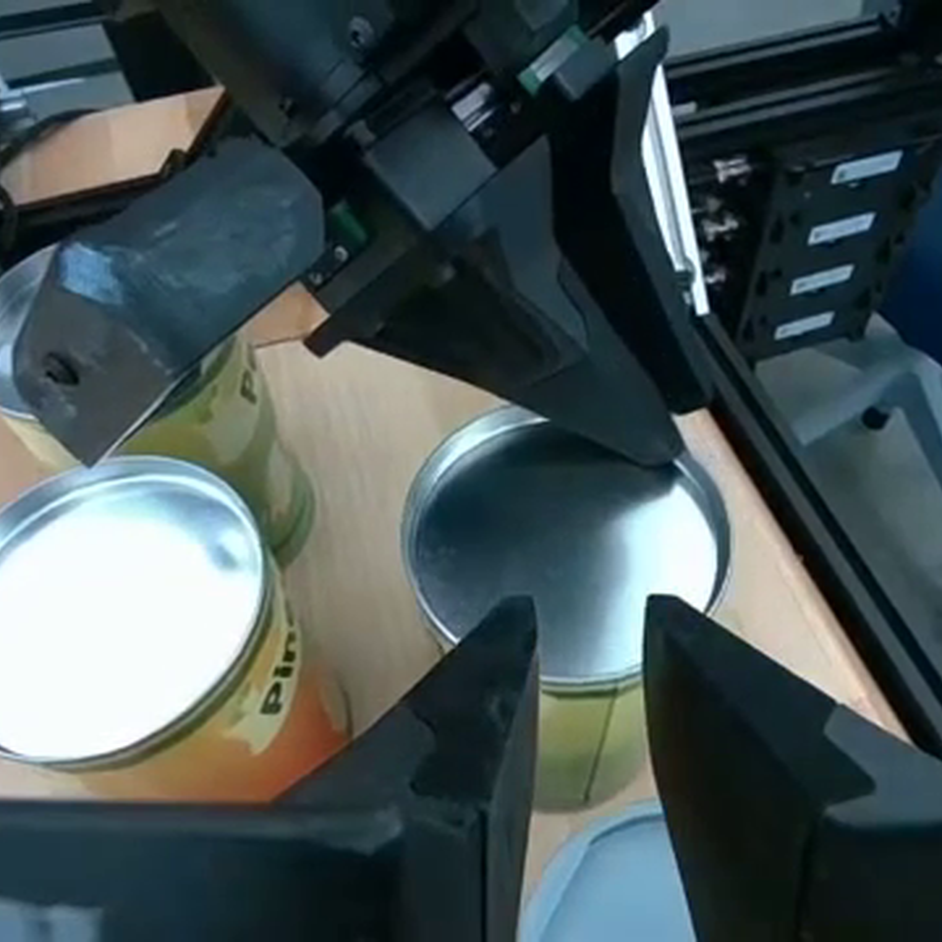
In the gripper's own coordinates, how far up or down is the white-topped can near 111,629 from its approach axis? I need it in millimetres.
down by 31
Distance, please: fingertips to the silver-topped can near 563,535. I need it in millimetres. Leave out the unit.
66
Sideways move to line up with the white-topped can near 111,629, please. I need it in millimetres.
left by 90
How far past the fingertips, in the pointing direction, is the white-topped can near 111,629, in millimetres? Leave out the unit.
53
